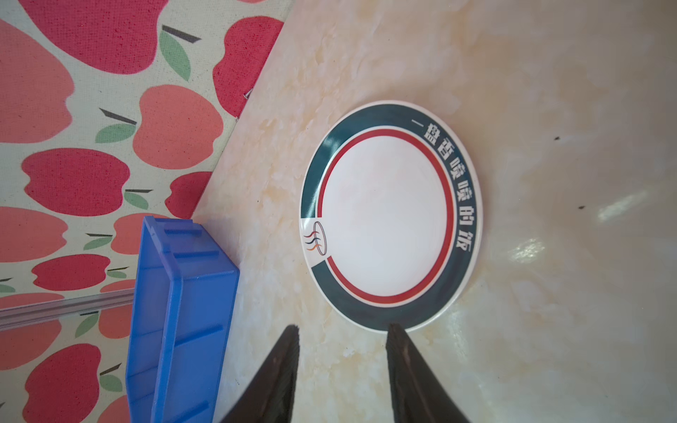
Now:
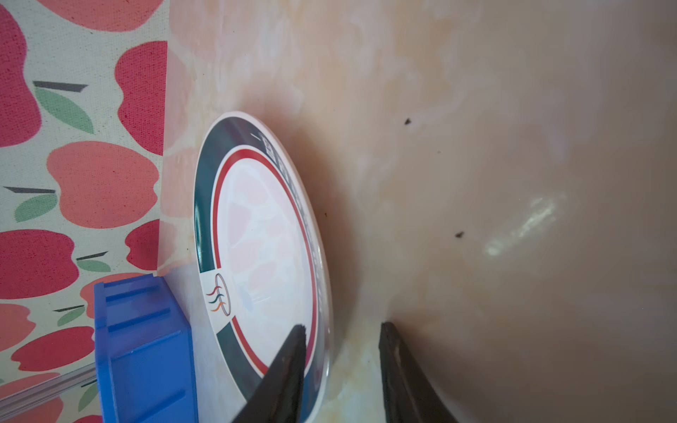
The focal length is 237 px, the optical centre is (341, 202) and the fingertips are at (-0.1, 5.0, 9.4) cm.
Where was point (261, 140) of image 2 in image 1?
[426, 127]
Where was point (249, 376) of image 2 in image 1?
[344, 301]
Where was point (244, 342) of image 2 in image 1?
[340, 277]
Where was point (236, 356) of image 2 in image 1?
[330, 285]
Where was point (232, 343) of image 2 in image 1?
[326, 276]
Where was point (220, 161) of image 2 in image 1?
[357, 134]
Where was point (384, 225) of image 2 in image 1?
[522, 199]
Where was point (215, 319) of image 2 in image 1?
[311, 256]
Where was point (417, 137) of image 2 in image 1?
[562, 149]
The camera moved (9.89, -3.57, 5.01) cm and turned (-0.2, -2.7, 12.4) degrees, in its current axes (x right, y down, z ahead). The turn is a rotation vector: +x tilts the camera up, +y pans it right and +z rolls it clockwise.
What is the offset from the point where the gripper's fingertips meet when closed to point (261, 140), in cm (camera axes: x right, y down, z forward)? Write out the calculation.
Match in image 1: (426, 127)
Lens distortion: small
With the camera's turn undone = (426, 127) rotated by (0.2, 2.7, -12.4) degrees = (420, 107)
Disparity in x = 420 - 261 = 159 px
Pixels from centre = 420 - 341 = 79 px
Depth = (focal length * move right - pixels from centre * move ahead) / disparity = (237 * 9.89 - 79 * 5.01) / 159 = (2343.93 - 395.79) / 159 = 1948.14 / 159 = 12.3 cm
Right of the camera: about -4.2 cm
Down from the camera: about -3.0 cm
From the fingertips = (right, down, depth) - fingertips = (-4.2, -3.0, 12.3) - (-0.1, 5.0, 9.4) = (-4.1, -8.0, 2.9) cm
Between the fingers? no
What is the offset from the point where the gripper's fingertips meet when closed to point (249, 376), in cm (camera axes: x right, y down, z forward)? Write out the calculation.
Match in image 1: (344, 301)
Lens distortion: small
With the camera's turn undone = (344, 301) rotated by (0.2, 2.7, -12.4) degrees = (376, 296)
Disparity in x = 376 - 249 = 127 px
Pixels from centre = 376 - 341 = 35 px
Depth = (focal length * move right - pixels from centre * move ahead) / disparity = (237 * 9.89 - 35 * 5.01) / 127 = (2343.93 - 175.35) / 127 = 2168.58 / 127 = 17.1 cm
Right of the camera: about -6.7 cm
Down from the camera: about 11.9 cm
From the fingertips = (right, down, depth) - fingertips = (-6.7, 11.9, 17.1) - (-0.1, 5.0, 9.4) = (-6.6, 6.9, 7.7) cm
Between the fingers? no
